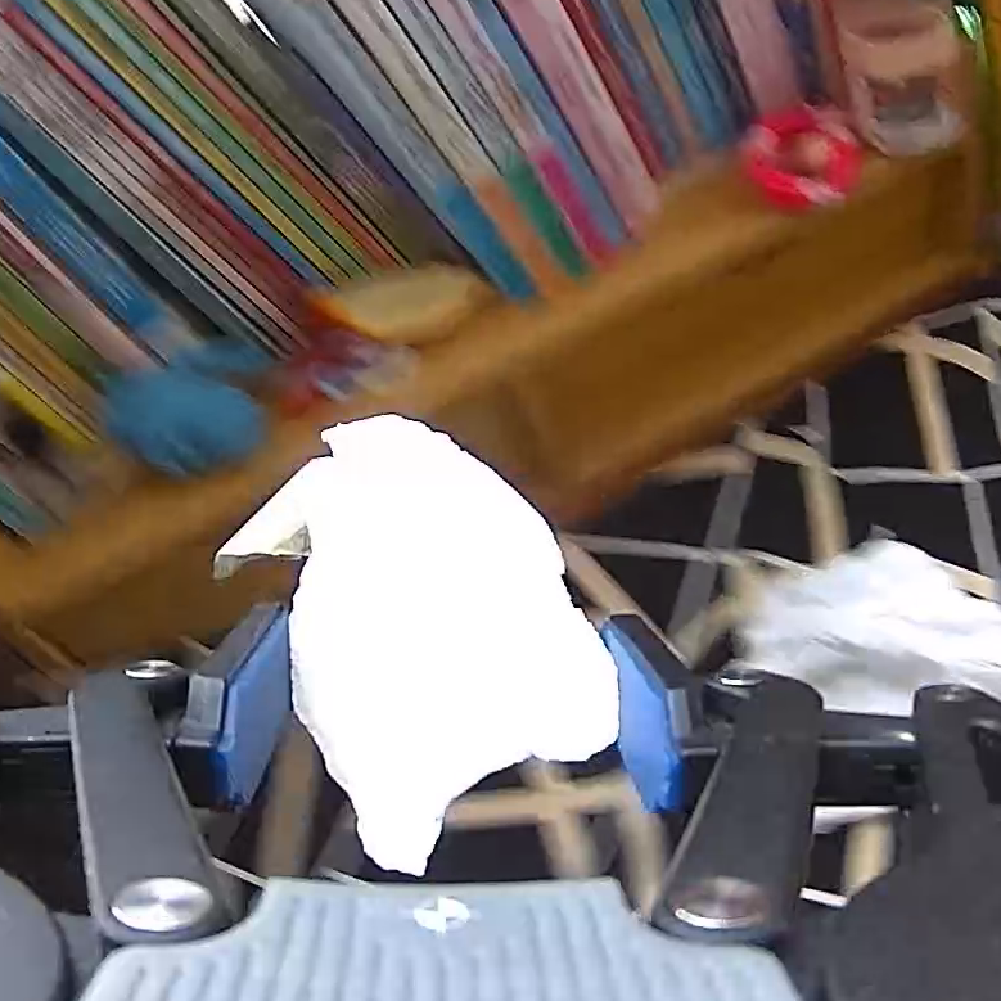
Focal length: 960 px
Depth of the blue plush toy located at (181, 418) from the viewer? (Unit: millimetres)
Approximately 370 millimetres.
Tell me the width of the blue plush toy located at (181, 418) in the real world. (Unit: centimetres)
Approximately 6.0 centimetres.
